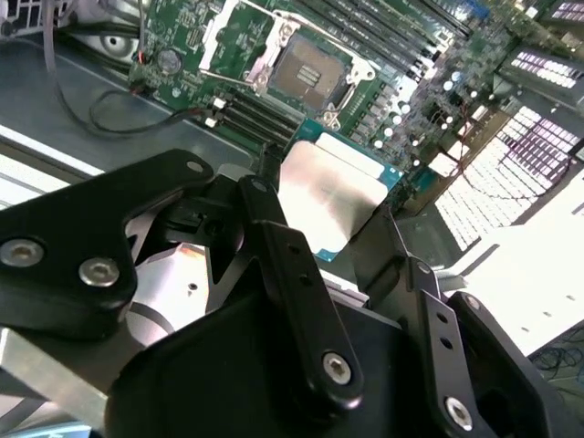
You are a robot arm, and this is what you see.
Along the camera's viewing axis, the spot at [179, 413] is 5.3 cm out.
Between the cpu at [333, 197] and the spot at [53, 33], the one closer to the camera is the cpu at [333, 197].
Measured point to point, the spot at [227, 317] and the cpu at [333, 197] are 8.6 cm apart.
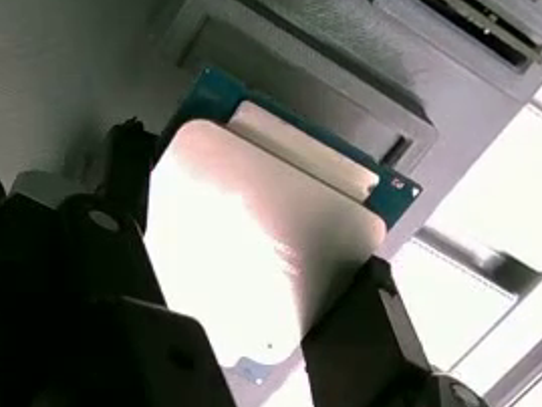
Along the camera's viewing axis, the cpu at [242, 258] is 14.9 cm out.
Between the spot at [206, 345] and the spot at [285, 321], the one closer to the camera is the spot at [206, 345].
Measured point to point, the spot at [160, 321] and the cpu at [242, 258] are 5.7 cm apart.
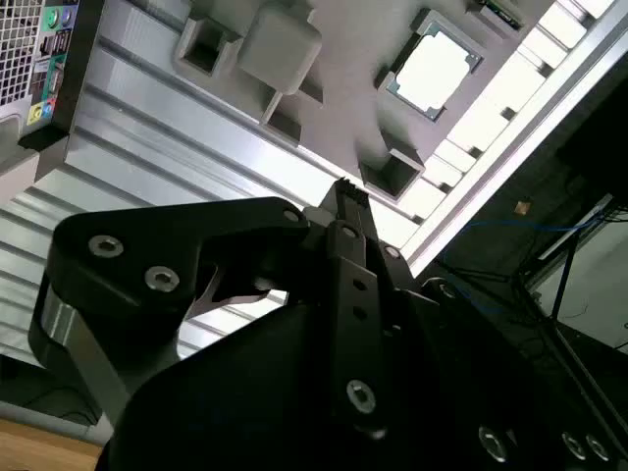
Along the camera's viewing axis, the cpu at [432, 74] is 28.1 cm out.
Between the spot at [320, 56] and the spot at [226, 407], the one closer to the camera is the spot at [226, 407].
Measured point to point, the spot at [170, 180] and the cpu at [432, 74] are 23.5 cm apart.
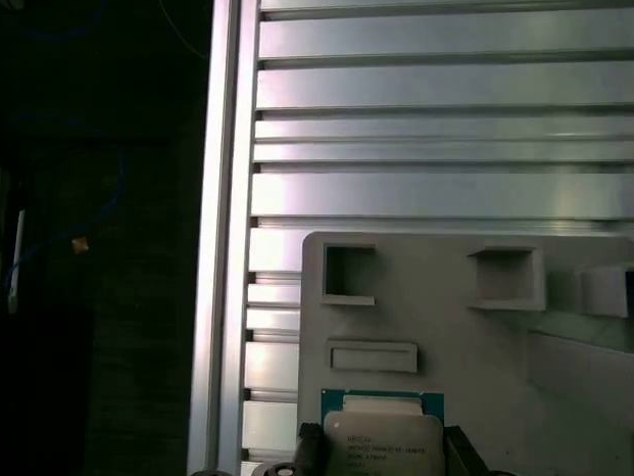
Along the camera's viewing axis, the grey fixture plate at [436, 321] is 26.8 cm out.
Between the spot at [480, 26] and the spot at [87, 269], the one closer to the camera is the spot at [480, 26].
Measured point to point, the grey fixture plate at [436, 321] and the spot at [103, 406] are 120.8 cm apart.
